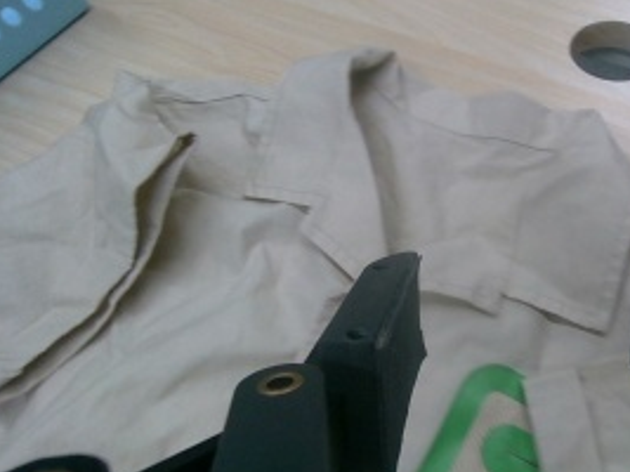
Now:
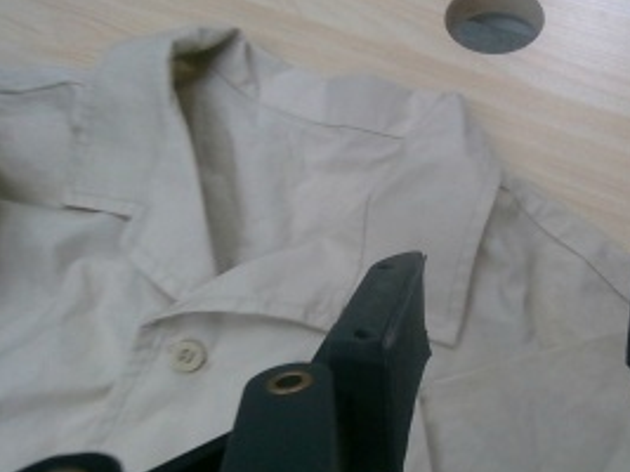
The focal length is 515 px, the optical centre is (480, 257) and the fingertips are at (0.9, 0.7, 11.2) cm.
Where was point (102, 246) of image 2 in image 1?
[281, 232]
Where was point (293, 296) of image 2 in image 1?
[460, 280]
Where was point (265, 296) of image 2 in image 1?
[437, 278]
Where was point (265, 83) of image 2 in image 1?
[413, 100]
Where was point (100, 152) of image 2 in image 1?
[280, 151]
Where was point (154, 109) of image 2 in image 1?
[334, 115]
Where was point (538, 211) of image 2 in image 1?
out of view
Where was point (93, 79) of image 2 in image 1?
[278, 89]
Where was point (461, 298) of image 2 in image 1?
[613, 289]
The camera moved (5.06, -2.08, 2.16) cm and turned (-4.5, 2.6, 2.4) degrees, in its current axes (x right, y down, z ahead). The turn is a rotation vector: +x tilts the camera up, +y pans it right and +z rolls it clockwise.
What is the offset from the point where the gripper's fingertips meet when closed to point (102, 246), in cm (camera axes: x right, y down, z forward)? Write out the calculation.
Match in image 1: (281, 232)
Lens distortion: small
Corrected for the turn = (281, 232) rotated by (4.5, -2.6, -2.4) degrees = (251, 199)
Parallax in x = 251 - 102 = 149 px
Pixels from centre = 251 - 480 = -229 px
Depth = (focal length * move right - pixels from centre * move ahead) / parallax = (515 * 5.06 - (-229) * 2.16) / 149 = (2605.9 - (-494.64)) / 149 = 3100.54 / 149 = 20.8 cm
Right of the camera = (x - centre x) * depth / focal length = (102 - 480) * 20.8 / 515 = -15.3 cm
Down from the camera = (y - centre y) * depth / focal length = (246 - 257) * 20.8 / 515 = -0.4 cm
Offset = (right, down, depth) - fingertips = (-15.3, -0.4, 20.8) - (0.9, 0.7, 11.2) = (-16.2, -1.1, 9.6) cm
Between the fingers? no
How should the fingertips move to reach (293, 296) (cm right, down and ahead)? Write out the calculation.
Match in image 1: (460, 280)
Lens distortion: small
Corrected for the turn = (460, 280) rotated by (4.5, -2.6, -2.4) degrees = (437, 241)
Parallax in x = 437 - 293 = 144 px
Pixels from centre = 437 - 480 = -43 px
Depth = (focal length * move right - pixels from centre * move ahead) / parallax = (515 * 5.06 - (-43) * 2.16) / 144 = (2605.9 - (-92.88)) / 144 = 2698.78 / 144 = 18.7 cm
Right of the camera = (x - centre x) * depth / focal length = (293 - 480) * 18.7 / 515 = -6.8 cm
Down from the camera = (y - centre y) * depth / focal length = (296 - 257) * 18.7 / 515 = 1.4 cm
Offset = (right, down, depth) - fingertips = (-6.8, 1.4, 18.7) - (0.9, 0.7, 11.2) = (-7.7, 0.7, 7.5) cm
Between the fingers? no
